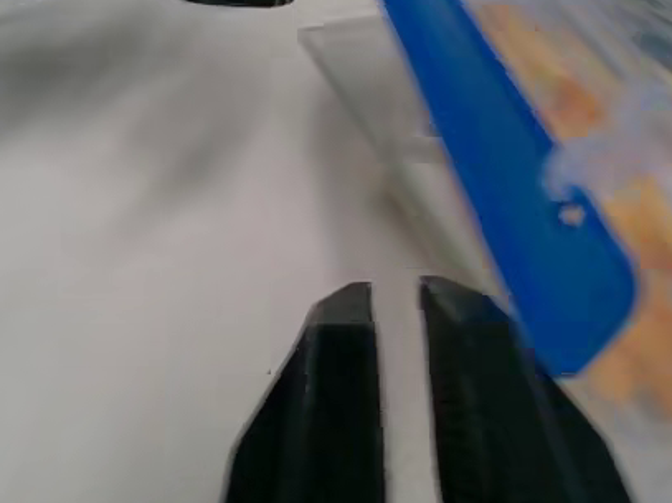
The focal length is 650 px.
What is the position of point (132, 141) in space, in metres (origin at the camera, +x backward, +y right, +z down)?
(-0.245, -0.075, -0.041)

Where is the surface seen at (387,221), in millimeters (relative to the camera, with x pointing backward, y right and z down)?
(-207, 16, -10)

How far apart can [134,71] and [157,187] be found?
7.8 centimetres

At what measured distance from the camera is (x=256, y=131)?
9.62 inches

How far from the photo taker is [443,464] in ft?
0.224

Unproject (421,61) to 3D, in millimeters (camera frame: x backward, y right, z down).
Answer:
(-156, 21, -46)

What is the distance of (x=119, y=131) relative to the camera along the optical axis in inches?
9.83

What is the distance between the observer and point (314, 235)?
0.206m

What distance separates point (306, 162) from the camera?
0.755 feet

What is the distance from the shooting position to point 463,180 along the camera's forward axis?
0.136 metres

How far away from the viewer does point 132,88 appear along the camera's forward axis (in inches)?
10.58

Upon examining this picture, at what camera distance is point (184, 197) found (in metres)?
0.222

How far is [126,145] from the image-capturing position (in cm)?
24.3
